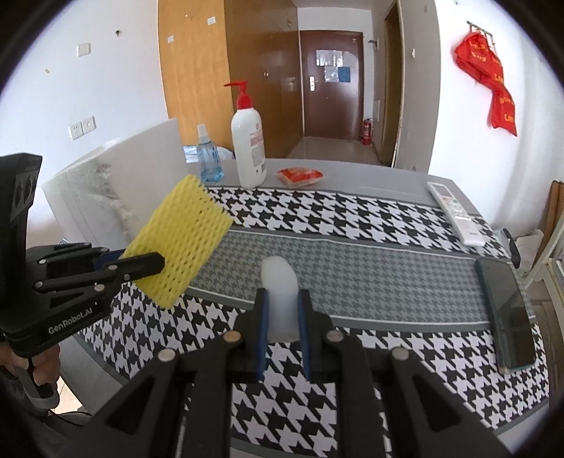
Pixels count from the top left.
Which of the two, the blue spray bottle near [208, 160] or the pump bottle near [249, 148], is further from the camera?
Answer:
blue spray bottle
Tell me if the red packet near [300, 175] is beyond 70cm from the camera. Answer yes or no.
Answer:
no
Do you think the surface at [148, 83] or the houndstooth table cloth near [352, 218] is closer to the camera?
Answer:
houndstooth table cloth near [352, 218]
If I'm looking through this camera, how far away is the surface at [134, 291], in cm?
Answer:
21.4
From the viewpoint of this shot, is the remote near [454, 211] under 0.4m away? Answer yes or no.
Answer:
yes
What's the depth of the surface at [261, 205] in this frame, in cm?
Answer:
34.0
